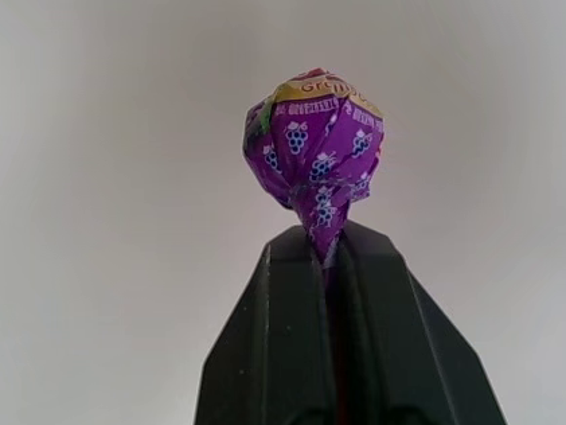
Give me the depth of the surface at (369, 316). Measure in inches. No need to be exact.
Around 3 in.

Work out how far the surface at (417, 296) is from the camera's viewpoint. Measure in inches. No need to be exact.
Around 3 in.

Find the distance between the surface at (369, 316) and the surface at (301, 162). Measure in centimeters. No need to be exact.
Around 3 cm.

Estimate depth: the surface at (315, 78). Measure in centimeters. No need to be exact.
Around 9 cm.

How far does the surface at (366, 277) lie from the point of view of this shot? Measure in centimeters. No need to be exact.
Around 7 cm.

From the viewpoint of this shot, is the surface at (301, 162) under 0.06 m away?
No.

